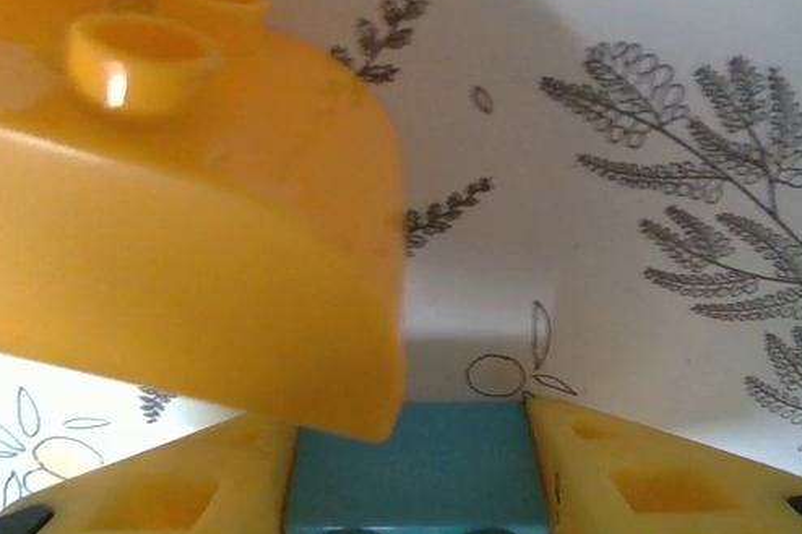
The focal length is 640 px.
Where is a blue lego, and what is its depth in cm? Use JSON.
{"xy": [419, 499], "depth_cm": 7.5}
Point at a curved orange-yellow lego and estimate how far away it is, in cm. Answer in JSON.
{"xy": [127, 239], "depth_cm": 3.9}
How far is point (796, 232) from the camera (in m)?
0.077
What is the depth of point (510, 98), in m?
0.068
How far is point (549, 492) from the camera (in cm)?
7.7
